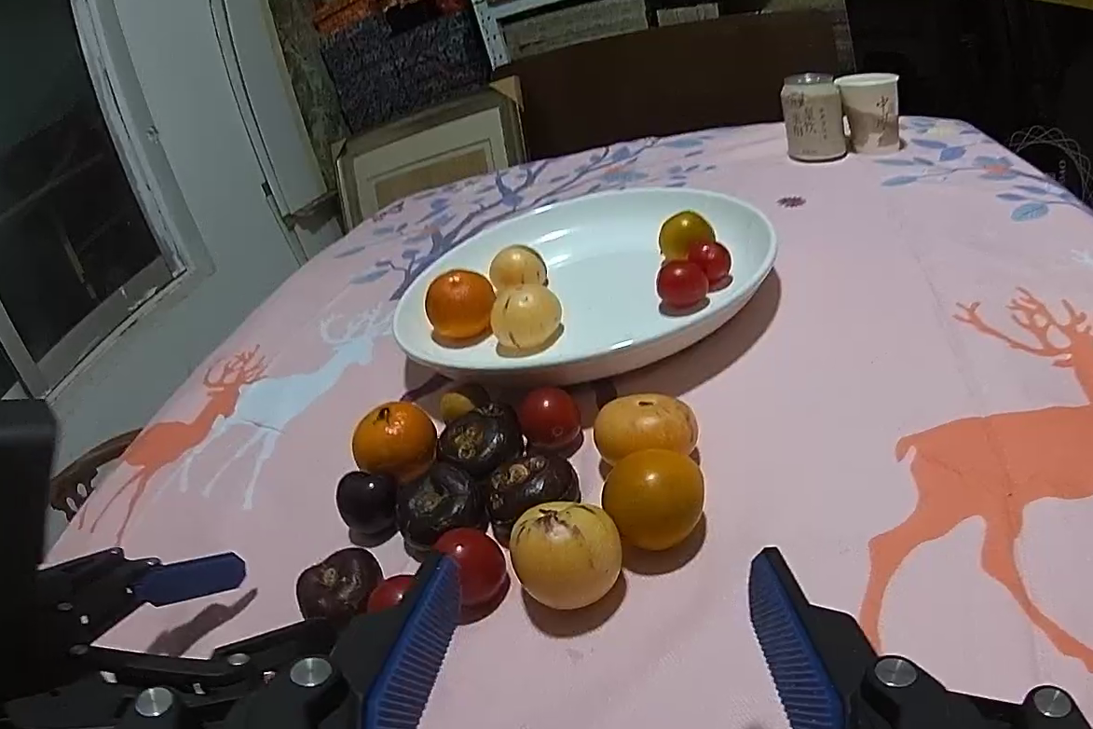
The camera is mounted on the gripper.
Operator: Is it the pale fruit at (527,314) or the white plate at (600,242) that's farther from the camera?
Robot: The white plate
Operator: Which object lies further away from the lens, the paper cup at (869,95) or the yellow tomato at (651,491)?
Robot: The paper cup
Operator: How wide is the yellow tomato at (651,491) from the gripper's point of view?
Robot: 3.7 cm
